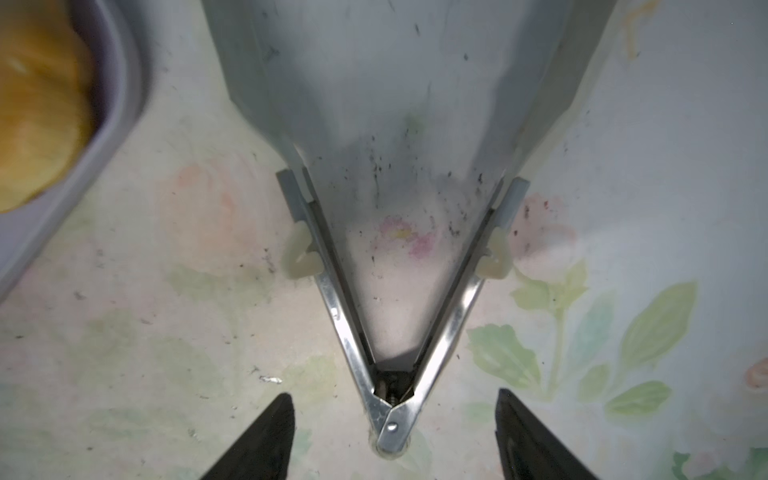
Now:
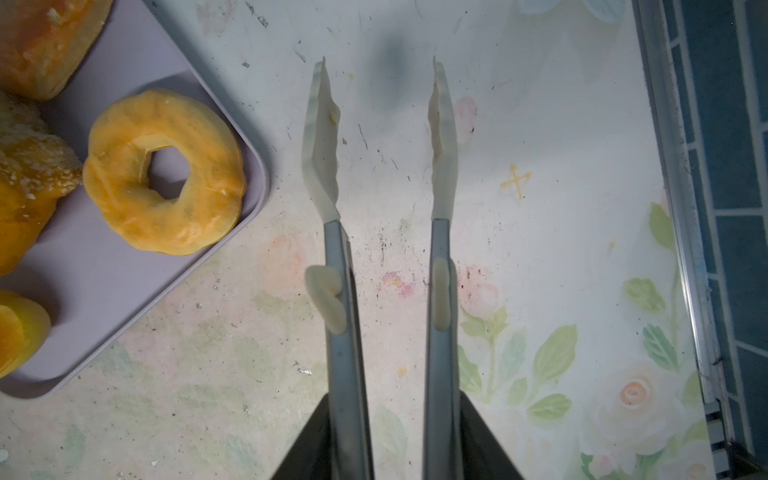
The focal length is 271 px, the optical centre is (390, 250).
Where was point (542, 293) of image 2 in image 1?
[649, 233]
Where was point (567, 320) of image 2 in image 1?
[683, 275]
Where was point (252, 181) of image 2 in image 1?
[105, 53]
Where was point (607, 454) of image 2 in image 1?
[710, 450]
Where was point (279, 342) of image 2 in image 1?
[223, 340]
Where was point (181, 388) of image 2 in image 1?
[90, 415]
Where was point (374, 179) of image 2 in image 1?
[349, 37]
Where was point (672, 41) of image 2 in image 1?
out of view
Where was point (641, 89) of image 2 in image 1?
out of view
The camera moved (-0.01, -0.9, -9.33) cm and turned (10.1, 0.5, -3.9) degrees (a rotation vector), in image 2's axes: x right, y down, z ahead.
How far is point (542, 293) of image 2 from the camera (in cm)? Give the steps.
Match in image 1: (649, 233)
Lens distortion: small
Without the rotation = (649, 233) rotated by (-10.1, -0.5, 3.9) degrees = (646, 299)
Parallax in x = 646 - 542 = 104 px
Pixels from centre = 646 - 390 = 256 px
Depth = (focal length * move right - pixels from centre * move ahead) / parallax = (271 * (-0.01) - 256 * (-9.33)) / 104 = (-2.71 - (-2388.48)) / 104 = 2385.77 / 104 = 22.9 cm
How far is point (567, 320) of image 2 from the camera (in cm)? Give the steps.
Match in image 1: (683, 275)
Lens distortion: small
Without the rotation = (683, 275) rotated by (-10.1, -0.5, 3.9) degrees = (685, 345)
Parallax in x = 685 - 567 = 118 px
Pixels from centre = 685 - 390 = 295 px
Depth = (focal length * move right - pixels from centre * move ahead) / parallax = (271 * (-0.01) - 295 * (-9.33)) / 118 = (-2.71 - (-2752.35)) / 118 = 2749.64 / 118 = 23.3 cm
